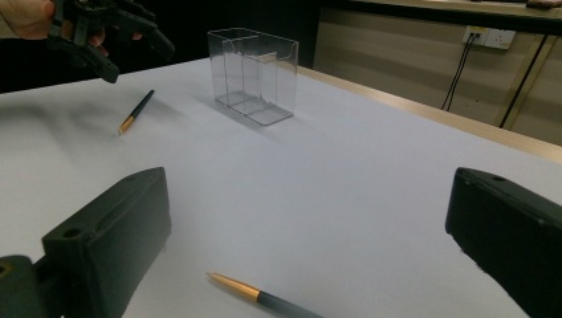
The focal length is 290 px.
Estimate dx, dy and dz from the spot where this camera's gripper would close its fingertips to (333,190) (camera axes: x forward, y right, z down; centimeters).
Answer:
(16.2, 4.2, 2.3)

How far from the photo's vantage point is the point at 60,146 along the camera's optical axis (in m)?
0.334

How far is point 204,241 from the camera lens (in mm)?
221

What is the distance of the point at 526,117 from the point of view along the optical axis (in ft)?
4.060

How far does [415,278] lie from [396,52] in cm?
149.4

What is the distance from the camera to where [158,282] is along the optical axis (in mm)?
191

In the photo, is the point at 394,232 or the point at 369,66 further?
the point at 369,66

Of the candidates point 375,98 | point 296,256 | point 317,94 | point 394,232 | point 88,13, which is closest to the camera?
point 296,256

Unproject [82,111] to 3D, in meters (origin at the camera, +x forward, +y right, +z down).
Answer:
(0.411, -0.284, -0.067)

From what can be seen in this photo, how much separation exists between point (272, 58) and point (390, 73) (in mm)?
1364

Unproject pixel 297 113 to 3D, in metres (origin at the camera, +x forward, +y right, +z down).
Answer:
(0.416, 0.025, -0.065)

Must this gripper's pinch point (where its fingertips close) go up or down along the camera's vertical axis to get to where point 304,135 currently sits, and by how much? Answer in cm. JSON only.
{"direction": "up", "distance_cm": 3.5}

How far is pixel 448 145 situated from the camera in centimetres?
34.9

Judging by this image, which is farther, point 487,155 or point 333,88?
point 333,88

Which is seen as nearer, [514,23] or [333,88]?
[333,88]

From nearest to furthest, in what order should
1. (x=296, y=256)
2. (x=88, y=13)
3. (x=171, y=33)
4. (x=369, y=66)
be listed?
1. (x=296, y=256)
2. (x=88, y=13)
3. (x=171, y=33)
4. (x=369, y=66)

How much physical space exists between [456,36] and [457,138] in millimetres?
1175

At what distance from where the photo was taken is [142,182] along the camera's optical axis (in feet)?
0.247

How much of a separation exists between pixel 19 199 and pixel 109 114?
176 millimetres

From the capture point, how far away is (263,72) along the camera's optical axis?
34.5 cm

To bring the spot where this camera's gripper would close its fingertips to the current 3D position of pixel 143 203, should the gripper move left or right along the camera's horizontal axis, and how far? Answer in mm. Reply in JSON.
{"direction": "left", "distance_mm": 43}

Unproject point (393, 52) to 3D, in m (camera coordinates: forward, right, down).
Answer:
(1.470, 0.577, -0.545)

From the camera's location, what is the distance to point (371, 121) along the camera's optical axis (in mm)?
401

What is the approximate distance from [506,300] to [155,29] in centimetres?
45.4

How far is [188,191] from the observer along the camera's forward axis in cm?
27.0

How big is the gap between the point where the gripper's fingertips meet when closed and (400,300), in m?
0.128

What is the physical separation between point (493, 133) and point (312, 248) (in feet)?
1.211
